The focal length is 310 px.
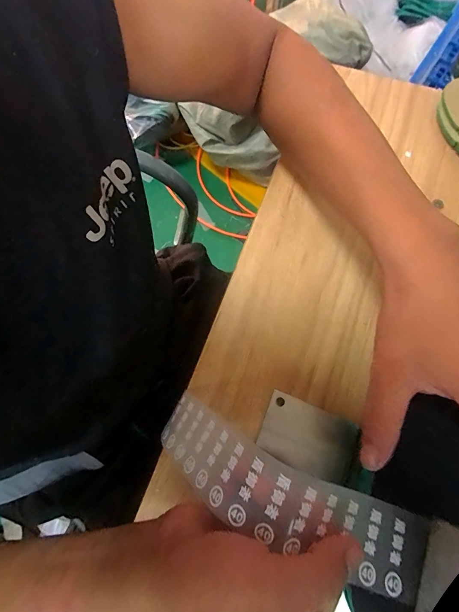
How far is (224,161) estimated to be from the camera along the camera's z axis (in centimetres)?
106.1

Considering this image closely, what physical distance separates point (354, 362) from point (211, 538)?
6.58 inches

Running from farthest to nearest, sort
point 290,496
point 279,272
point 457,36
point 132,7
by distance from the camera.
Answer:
point 457,36 > point 279,272 > point 132,7 > point 290,496

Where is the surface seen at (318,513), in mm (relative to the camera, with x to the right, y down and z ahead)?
(48, 112, 170)

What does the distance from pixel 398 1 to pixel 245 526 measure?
5.876ft

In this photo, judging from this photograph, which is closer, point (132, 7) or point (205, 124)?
point (132, 7)

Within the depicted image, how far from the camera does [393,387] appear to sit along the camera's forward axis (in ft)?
0.601

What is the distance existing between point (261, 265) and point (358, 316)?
9.6cm

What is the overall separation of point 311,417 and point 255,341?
76mm

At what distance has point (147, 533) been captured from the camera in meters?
0.179

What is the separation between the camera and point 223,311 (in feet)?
0.922

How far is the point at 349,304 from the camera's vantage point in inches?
10.88

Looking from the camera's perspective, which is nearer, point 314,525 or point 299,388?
point 314,525

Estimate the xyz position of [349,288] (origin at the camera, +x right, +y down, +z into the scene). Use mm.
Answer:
(108, -16, 281)

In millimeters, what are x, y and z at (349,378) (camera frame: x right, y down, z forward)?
(100, 60, 259)

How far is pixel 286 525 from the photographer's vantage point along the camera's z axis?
16.4cm

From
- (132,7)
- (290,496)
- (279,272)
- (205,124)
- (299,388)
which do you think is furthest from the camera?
(205,124)

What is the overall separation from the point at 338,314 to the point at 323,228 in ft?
0.278

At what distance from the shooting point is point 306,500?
0.549ft

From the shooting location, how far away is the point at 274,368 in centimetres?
26.7

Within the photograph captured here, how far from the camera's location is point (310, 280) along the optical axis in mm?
286

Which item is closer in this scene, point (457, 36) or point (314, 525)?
point (314, 525)

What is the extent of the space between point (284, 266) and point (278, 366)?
92mm
